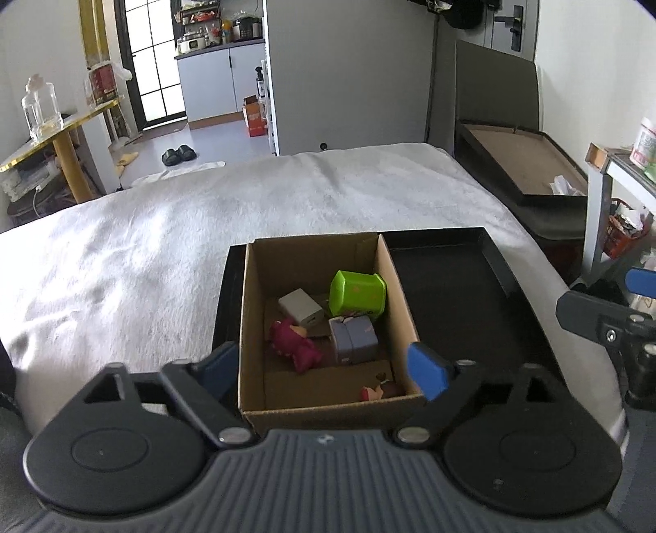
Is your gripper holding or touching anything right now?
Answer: No, my gripper isn't holding anything.
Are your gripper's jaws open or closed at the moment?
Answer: My gripper is open, with a wide gap between its blue-tipped fingers.
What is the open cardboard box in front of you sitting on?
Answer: A black tray
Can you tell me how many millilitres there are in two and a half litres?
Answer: There are 2,500 millilitres in two and a half litres.
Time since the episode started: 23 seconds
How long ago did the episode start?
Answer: The episode started 23 seconds ago.
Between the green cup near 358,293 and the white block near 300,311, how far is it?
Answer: 2.9 in.
